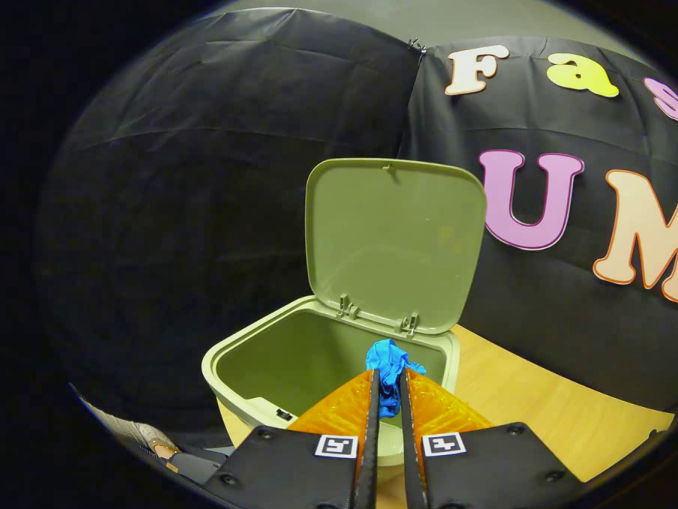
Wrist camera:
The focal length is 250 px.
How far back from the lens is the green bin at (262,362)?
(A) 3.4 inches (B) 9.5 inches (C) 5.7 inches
(B)
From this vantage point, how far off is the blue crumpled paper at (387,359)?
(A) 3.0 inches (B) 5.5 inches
(B)
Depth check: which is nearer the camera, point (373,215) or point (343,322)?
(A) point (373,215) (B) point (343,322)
(A)
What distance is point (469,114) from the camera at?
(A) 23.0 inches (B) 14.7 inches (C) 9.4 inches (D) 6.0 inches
(A)
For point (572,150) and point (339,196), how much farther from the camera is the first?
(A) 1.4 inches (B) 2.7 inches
(B)
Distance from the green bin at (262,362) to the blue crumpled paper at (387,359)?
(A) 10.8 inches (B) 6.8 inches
(B)
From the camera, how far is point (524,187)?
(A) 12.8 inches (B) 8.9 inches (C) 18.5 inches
(C)
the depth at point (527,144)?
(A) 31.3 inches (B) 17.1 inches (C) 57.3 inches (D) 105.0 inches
(B)
